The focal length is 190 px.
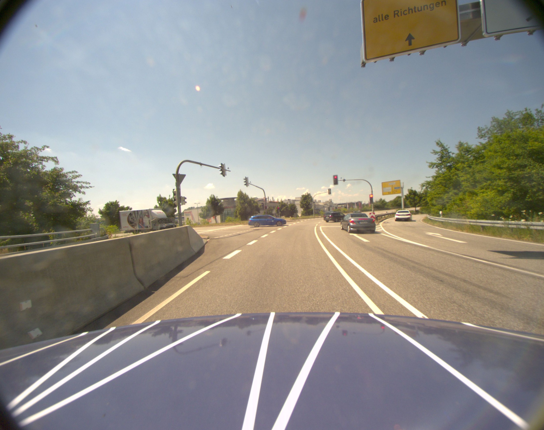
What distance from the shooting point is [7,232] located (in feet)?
24.2

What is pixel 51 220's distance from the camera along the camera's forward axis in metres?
10.4

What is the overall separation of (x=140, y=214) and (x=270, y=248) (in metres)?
23.4

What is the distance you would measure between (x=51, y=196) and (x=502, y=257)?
19149 millimetres

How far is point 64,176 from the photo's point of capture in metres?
10.3

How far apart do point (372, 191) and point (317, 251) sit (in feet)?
66.9

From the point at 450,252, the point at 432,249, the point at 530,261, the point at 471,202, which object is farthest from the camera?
the point at 471,202

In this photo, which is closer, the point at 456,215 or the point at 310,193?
the point at 456,215

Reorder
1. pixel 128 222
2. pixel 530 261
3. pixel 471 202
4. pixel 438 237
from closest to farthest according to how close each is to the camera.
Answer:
pixel 530 261
pixel 438 237
pixel 471 202
pixel 128 222

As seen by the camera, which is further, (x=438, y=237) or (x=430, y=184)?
(x=430, y=184)

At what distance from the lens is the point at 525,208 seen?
39.0 feet

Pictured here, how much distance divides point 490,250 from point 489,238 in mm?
3949

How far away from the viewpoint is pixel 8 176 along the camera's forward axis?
7906 mm

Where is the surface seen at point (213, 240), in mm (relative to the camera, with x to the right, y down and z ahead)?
(-3973, 1546, 12681)

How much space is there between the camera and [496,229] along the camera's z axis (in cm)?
1062

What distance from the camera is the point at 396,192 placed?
49.2m

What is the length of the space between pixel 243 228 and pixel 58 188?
15346 mm

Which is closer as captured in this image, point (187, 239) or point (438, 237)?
point (187, 239)

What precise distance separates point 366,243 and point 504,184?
10234mm

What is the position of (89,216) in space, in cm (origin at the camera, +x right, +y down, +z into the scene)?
(-1121, -5, 1167)

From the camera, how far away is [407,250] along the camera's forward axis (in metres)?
7.63

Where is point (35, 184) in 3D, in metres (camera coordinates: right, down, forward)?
(-10.85, -1.50, 8.71)

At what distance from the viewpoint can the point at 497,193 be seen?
13.0 m
